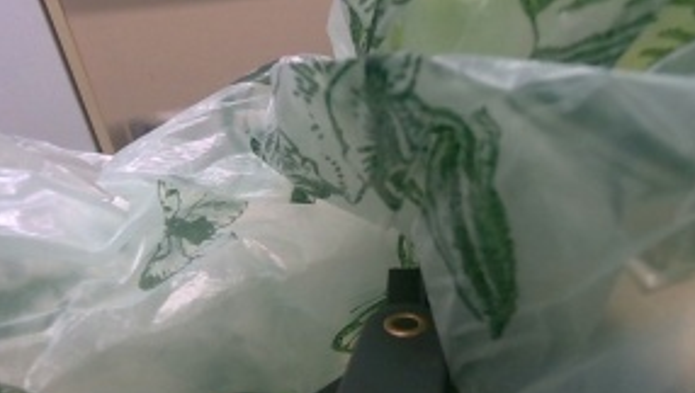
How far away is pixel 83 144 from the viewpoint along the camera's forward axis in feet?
4.361

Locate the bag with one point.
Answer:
(409, 212)

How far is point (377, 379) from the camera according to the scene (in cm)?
6.6

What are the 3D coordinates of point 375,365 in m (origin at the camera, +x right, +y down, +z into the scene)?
(0.004, 0.022, 0.069)

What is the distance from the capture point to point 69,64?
49.50 inches

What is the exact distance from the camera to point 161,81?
1.376 m

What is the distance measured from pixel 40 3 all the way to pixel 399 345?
4.366 ft

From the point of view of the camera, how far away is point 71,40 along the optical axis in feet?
4.066

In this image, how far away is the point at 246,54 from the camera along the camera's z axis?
4.700ft

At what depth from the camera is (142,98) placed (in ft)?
4.515

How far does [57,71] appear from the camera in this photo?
4.037 feet

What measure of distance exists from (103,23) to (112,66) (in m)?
0.101

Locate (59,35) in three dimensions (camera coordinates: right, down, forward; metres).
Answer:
(-0.610, -0.345, 1.221)
